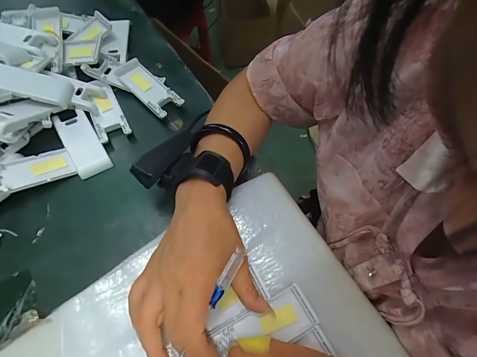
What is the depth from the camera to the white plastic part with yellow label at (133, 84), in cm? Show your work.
Edge pixels: (82, 64), (167, 114)
Actual size across the view ≈ 13.6 cm
Apparent size = √((167 - 82)² + (114 - 64)²) = 99 px
Focal length ≈ 280 px
Distance = focal length · actual size / apparent size = 280 · 13.6 / 99 = 38.5 cm
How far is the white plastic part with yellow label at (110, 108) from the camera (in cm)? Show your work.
Edge pixels: (88, 82), (131, 133)
Actual size across the view ≈ 8.8 cm
Apparent size = √((131 - 88)² + (133 - 82)²) = 67 px
Distance = focal length · actual size / apparent size = 280 · 8.8 / 67 = 36.8 cm
